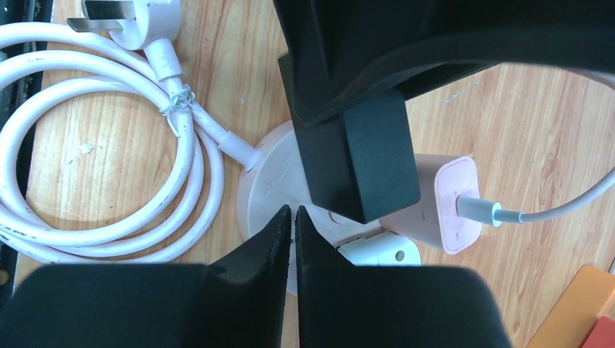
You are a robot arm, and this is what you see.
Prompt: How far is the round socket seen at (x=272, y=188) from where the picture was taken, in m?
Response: The depth is 0.149 metres.

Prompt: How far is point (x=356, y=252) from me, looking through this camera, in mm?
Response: Roughly 151 millimetres.

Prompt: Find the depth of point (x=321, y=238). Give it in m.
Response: Depth: 0.101 metres.

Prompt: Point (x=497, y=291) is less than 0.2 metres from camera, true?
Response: No.

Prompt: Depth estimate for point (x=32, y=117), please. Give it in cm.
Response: I'd say 13.0 centimetres.

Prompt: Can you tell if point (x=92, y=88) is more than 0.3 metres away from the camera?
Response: No.

